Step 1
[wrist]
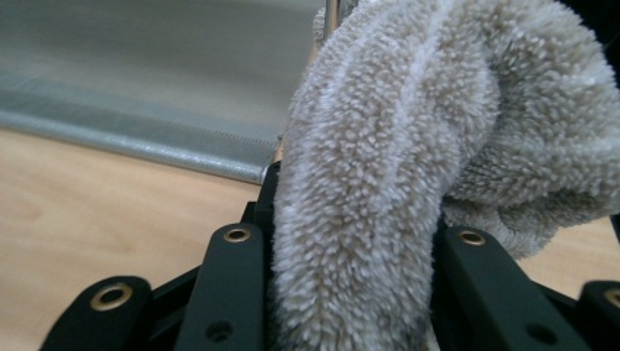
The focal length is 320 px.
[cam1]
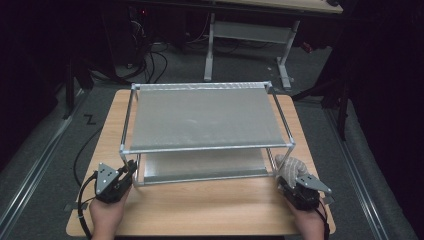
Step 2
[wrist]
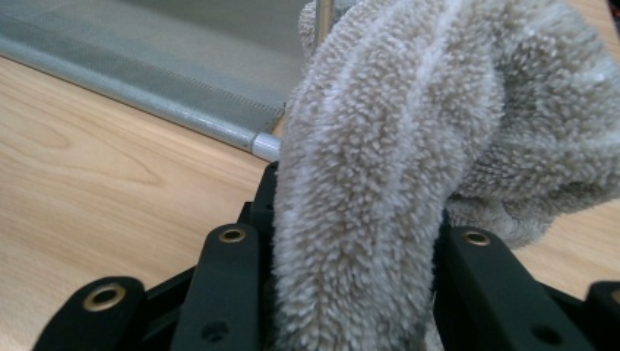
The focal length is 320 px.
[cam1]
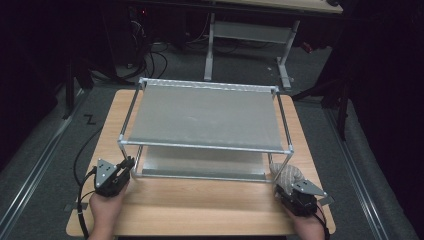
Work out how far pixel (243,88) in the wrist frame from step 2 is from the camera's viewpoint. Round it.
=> 6 inches
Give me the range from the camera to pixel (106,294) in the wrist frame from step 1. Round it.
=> 2 inches
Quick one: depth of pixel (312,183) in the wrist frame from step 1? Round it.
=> 3 inches
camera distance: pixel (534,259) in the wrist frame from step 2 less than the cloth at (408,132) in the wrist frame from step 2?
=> Nope
